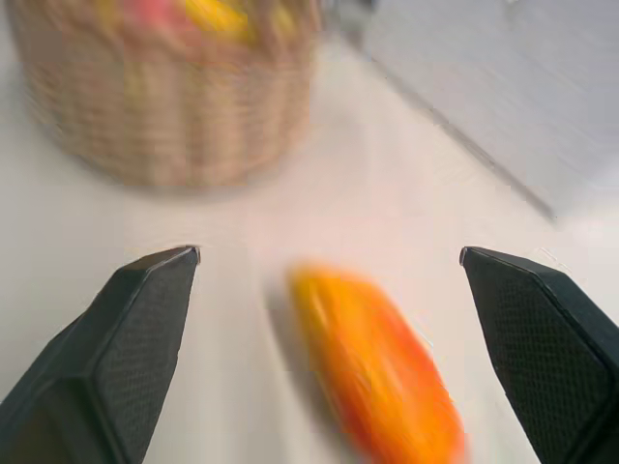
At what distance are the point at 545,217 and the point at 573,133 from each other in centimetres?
8.0

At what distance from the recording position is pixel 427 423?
0.14 m

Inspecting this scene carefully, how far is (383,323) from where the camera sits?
165 millimetres

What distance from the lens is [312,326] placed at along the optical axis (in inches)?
6.49

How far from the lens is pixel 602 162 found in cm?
32.0

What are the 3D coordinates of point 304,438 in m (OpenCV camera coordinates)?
(0.000, 0.095, 0.174)

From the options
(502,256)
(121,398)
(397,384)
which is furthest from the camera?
(397,384)

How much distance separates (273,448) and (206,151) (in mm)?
157

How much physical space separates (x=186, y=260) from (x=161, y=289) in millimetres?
17

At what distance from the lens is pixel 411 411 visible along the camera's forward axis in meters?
0.14

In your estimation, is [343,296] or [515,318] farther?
[343,296]

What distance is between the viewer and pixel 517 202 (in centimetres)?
37.3

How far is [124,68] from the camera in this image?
172 mm

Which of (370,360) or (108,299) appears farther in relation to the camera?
(370,360)

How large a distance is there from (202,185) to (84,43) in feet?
0.32

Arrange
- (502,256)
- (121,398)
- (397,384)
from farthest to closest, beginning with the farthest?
1. (397,384)
2. (502,256)
3. (121,398)

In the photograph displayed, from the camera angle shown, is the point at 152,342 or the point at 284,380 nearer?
the point at 152,342

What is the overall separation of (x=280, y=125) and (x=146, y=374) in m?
0.20

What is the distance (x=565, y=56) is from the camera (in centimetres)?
32.3

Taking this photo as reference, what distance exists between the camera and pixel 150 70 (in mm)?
173

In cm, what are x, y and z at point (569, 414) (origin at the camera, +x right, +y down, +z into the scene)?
(4.4, 3.0, 6.3)

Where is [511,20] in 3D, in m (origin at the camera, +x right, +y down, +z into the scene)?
(0.191, -0.195, 0.349)
